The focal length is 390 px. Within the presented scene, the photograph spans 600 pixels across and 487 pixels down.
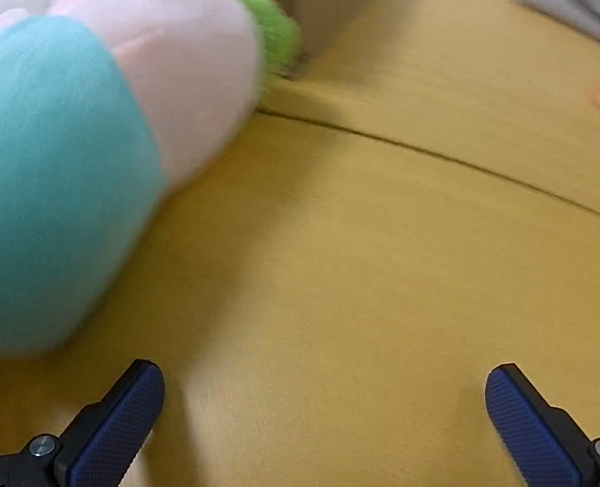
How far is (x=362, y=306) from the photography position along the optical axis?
132 millimetres

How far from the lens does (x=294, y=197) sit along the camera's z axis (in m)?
0.16

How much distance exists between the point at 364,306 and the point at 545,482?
8.4 cm

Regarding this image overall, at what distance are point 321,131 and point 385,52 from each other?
4.02 inches

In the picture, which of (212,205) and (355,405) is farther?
(212,205)

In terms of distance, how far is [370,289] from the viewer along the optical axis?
136 millimetres

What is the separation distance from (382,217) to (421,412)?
3.07 inches

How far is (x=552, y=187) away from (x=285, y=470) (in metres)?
0.17

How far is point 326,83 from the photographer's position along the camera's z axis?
213 millimetres

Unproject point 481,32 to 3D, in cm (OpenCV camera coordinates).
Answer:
(15.4, -18.5, 27.4)

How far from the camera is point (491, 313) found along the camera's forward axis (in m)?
0.13

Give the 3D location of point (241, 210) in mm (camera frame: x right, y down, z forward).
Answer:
(-25, -14, 161)

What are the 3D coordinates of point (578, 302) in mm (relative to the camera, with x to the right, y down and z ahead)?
(114, 24, 127)

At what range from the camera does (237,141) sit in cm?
18.7

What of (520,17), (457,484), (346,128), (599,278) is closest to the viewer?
(457,484)

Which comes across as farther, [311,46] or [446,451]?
[311,46]

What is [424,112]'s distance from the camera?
0.20 metres

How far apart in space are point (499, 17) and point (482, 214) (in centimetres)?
29.2

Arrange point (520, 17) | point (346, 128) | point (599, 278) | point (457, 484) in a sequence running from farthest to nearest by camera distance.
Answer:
point (520, 17) → point (346, 128) → point (599, 278) → point (457, 484)

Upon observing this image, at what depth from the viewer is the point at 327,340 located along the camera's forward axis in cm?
12.6

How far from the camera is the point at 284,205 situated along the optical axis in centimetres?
16.1

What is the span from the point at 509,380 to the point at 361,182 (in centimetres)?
10.3
